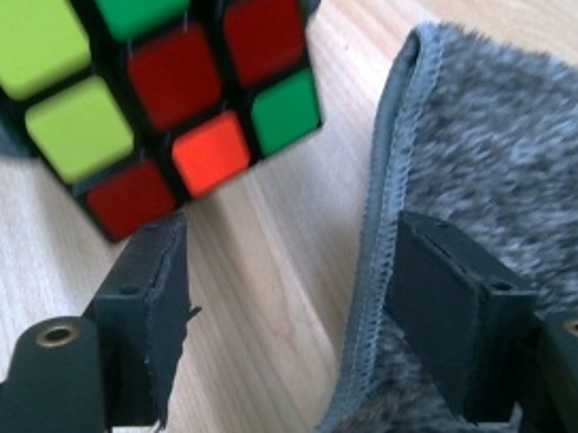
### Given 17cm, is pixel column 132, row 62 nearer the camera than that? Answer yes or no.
Yes

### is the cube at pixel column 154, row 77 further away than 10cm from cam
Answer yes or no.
No

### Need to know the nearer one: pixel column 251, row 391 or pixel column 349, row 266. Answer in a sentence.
Pixel column 251, row 391 sits closer.

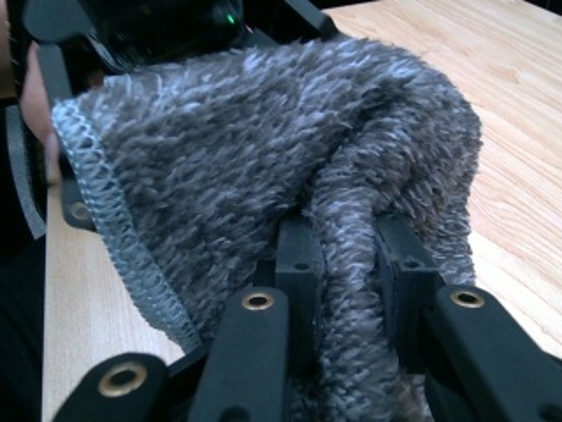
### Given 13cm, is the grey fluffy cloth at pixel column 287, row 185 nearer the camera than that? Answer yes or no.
Yes

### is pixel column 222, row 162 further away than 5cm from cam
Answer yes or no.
Yes

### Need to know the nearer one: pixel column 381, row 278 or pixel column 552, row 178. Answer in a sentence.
Pixel column 381, row 278 sits closer.

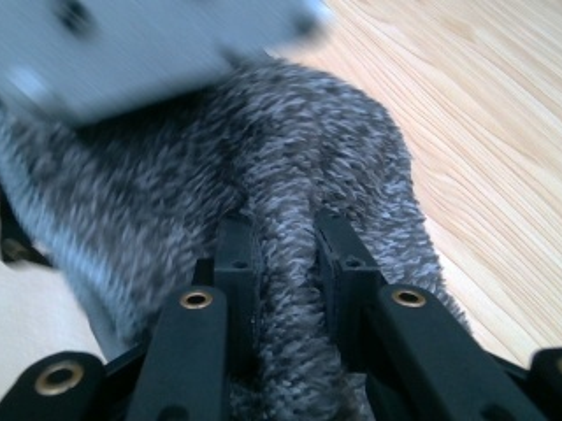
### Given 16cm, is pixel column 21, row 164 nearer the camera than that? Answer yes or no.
Yes

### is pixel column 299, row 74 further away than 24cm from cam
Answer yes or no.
No

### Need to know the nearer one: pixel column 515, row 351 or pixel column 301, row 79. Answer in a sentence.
Pixel column 301, row 79 sits closer.

